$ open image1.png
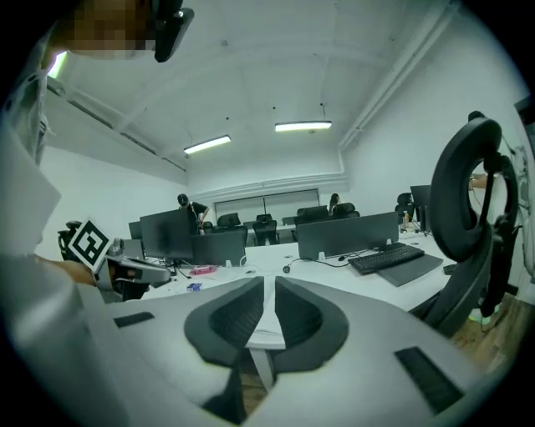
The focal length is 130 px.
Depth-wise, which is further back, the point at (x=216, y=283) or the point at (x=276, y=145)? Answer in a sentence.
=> Looking at the point at (x=216, y=283) and the point at (x=276, y=145), the one further back is the point at (x=276, y=145).
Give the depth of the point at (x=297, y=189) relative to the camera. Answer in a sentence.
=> Measured from the camera, the point at (x=297, y=189) is 3.90m away.
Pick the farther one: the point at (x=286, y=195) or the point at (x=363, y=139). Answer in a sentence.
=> Checking the point at (x=286, y=195) against the point at (x=363, y=139), the farther from the camera turns out to be the point at (x=286, y=195).
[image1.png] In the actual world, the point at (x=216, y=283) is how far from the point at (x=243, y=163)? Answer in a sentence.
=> In the real scene, the point at (x=216, y=283) and the point at (x=243, y=163) are separated by 3.63m, point to point.
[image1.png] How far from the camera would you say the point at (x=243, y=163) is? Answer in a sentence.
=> Measured from the camera, the point at (x=243, y=163) is 3.64m away.
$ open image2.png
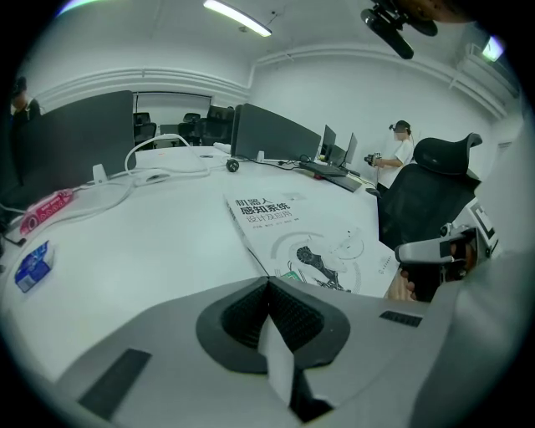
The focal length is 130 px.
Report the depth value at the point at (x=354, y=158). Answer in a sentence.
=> The point at (x=354, y=158) sits 1.79m from the camera.
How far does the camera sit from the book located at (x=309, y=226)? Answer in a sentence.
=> From where the picture was taken, the book located at (x=309, y=226) is about 0.19m away.
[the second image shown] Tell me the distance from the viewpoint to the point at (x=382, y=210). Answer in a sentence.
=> By my estimate, the point at (x=382, y=210) is 0.46m from the camera.
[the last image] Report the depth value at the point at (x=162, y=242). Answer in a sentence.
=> By my estimate, the point at (x=162, y=242) is 0.13m from the camera.
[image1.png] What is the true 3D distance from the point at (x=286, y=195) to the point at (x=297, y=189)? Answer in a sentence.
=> The Euclidean distance from the point at (x=286, y=195) to the point at (x=297, y=189) measures 0.43m.
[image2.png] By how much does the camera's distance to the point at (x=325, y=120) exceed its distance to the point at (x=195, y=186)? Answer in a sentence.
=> The additional distance from the camera to the point at (x=325, y=120), beyond the point at (x=195, y=186), is 1.61m.
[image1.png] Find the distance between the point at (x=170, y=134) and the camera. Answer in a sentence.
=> The depth of the point at (x=170, y=134) is 2.44m.
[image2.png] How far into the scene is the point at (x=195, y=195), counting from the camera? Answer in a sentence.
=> Relative to the camera, the point at (x=195, y=195) sits at a depth of 0.23m.
